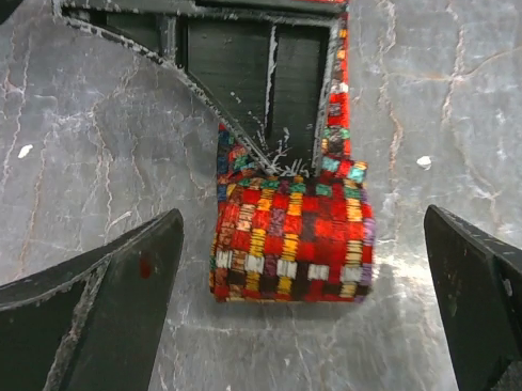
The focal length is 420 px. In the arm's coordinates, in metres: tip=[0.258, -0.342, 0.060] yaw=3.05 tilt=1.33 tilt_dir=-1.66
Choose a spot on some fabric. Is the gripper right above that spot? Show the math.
Fabric: at (295, 237)
Going straight down, the gripper lands at: (304, 219)
Offset right in the image ≈ -0.003 m
Offset up in the image ≈ -0.006 m
Image right, in the arm's axes = (cos(yaw), sin(yaw)) = (cos(3.05), sin(3.05)) = (-0.996, 0.091)
Image up, in the arm's axes = (-sin(yaw), cos(yaw)) = (-0.091, -0.996)
Move = offset right * image right + offset up * image up = -0.003 * (-0.996, 0.091) + (-0.006) * (-0.091, -0.996) = (0.004, 0.006) m
New position = tip + move = (0.258, -0.342) + (0.004, 0.006) = (0.262, -0.336) m
Length of the move = sqrt(0.004^2 + 0.006^2) = 0.007 m
Lined up (within 0.02 m)? 0.007 < 0.02, so yes
